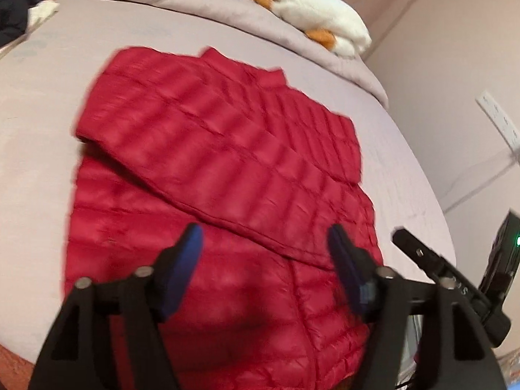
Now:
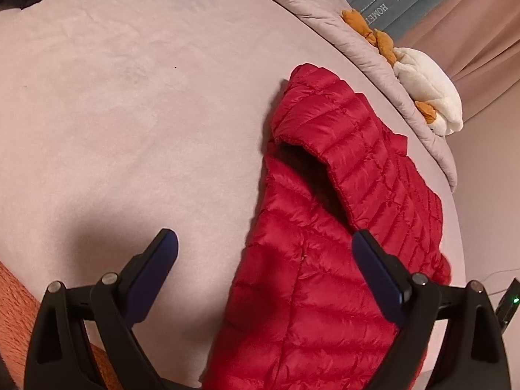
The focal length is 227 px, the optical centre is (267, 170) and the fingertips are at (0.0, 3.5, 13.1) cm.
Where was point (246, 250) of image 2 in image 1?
[65, 248]
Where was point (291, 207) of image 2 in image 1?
[92, 196]
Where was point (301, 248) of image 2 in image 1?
[108, 232]
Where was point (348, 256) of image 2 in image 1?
[169, 226]
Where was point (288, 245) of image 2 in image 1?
[93, 232]
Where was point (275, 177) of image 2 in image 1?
[80, 174]
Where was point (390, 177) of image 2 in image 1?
[224, 119]
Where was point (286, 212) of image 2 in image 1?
[88, 202]
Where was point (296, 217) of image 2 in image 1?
[99, 203]
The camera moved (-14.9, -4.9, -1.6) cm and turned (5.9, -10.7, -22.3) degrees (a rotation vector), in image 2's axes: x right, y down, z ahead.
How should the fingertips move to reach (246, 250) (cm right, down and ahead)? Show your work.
In image 1: (65, 248)
Lens distortion: too large to triangulate
Depth ≈ 17.4 cm
Right of the camera ≈ -1.7 cm
Down from the camera ≈ 6.5 cm
From the fingertips = (right, down, depth) − fingertips = (-1.7, 6.5, 17.4) − (0.0, 3.5, 13.1) = (-1.7, 3.0, 4.3) cm
Between the fingers? no
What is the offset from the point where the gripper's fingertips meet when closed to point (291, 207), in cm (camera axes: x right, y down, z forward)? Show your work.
In image 1: (92, 196)
Lens distortion: too large to triangulate
Depth ≈ 20.4 cm
Right of the camera = (x − centre x) × depth ÷ focal length = (291 − 267) × 20.4 ÷ 227 = 2.2 cm
Down from the camera = (y − centre y) × depth ÷ focal length = (207 − 170) × 20.4 ÷ 227 = 3.3 cm
From the fingertips = (right, down, depth) − fingertips = (2.2, 3.3, 20.4) − (0.0, 3.5, 13.1) = (2.2, -0.2, 7.3) cm
Between the fingers? no
